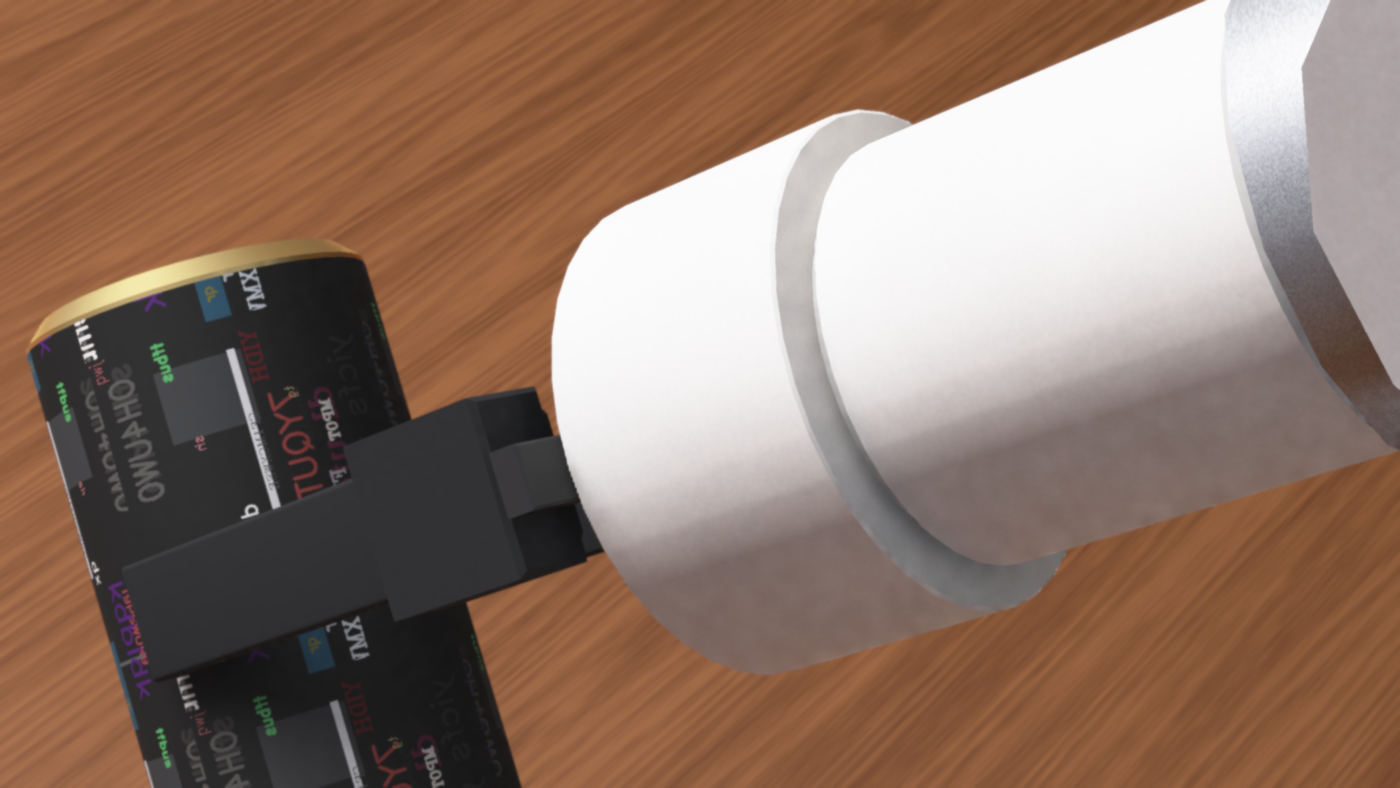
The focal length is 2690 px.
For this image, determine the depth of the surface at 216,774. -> By my estimate, the surface at 216,774 is 18.9 inches from the camera.
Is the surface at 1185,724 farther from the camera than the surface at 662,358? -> Yes.
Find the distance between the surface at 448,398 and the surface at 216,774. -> The estimated distance from the surface at 216,774 to the surface at 448,398 is 24.2 inches.
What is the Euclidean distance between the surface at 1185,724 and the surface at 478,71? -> distance from the surface at 1185,724 to the surface at 478,71 is roughly 20.5 inches
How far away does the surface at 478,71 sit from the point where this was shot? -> The estimated depth of the surface at 478,71 from the camera is 50.7 inches.
